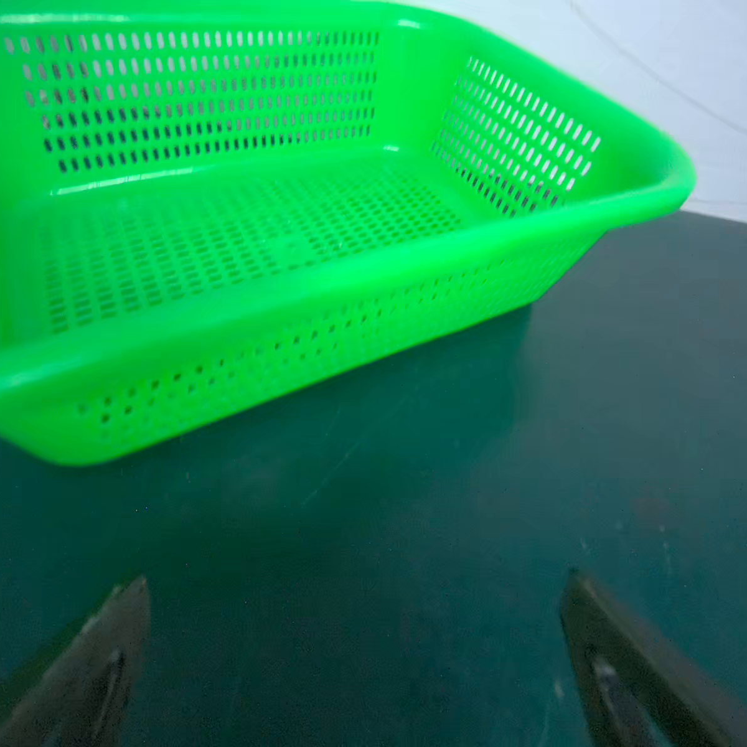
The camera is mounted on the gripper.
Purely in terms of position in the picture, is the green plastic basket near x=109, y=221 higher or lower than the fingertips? higher
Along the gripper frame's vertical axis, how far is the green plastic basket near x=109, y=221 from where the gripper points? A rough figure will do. up 4 cm
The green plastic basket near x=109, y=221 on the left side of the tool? yes
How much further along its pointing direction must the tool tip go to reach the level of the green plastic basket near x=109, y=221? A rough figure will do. around 22 cm
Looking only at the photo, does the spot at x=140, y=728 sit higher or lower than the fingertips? lower
